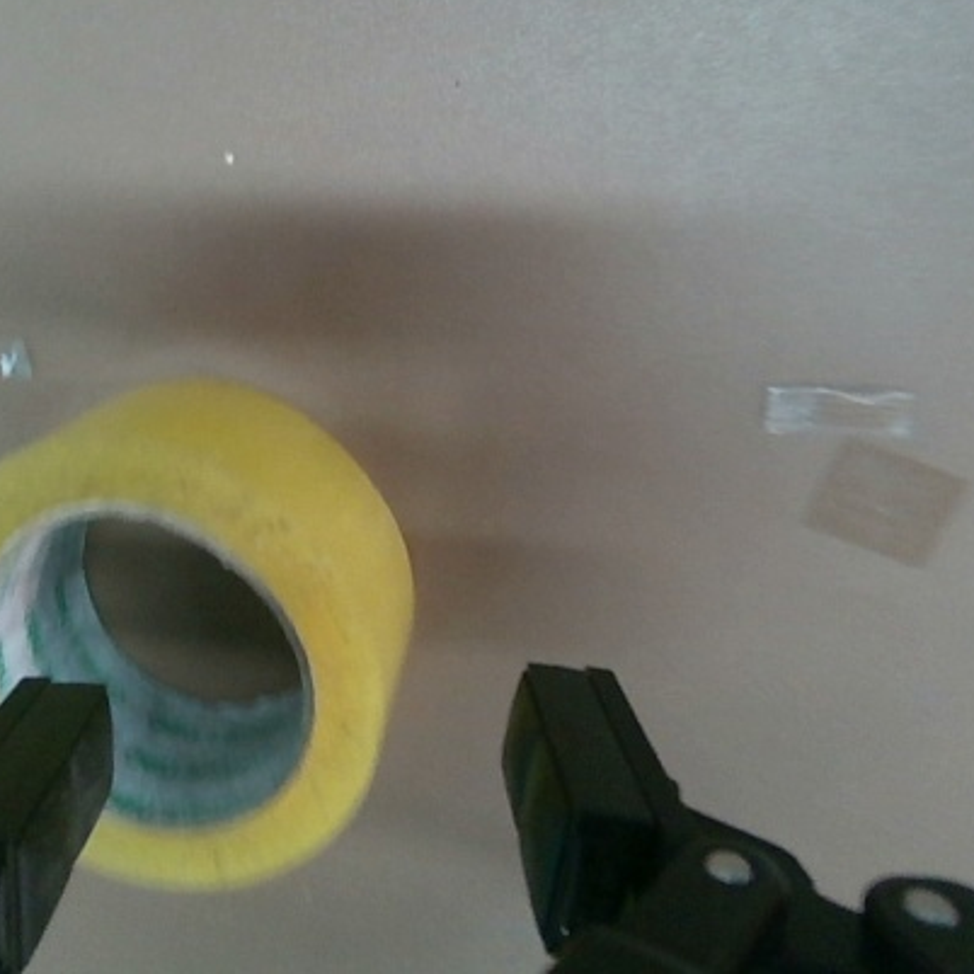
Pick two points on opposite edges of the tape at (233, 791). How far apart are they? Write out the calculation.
True span ≈ 10.7 cm
Opposite edges: (0, 461), (365, 791)
Span in the image = √((365 - 0)² + (791 - 461)²) = 492 px
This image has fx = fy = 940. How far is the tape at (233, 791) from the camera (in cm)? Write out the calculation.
Distance from the camera = focal length · true span / span in the image = 940 · 10.7 / 492 = 20.4 cm
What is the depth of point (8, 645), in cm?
22.3
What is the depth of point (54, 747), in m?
0.13
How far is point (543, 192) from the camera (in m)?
0.21
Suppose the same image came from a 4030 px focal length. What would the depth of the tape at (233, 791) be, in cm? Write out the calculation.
Distance from the camera = focal length · true span / span in the image = 4030 · 10.7 / 492 = 87.6 cm
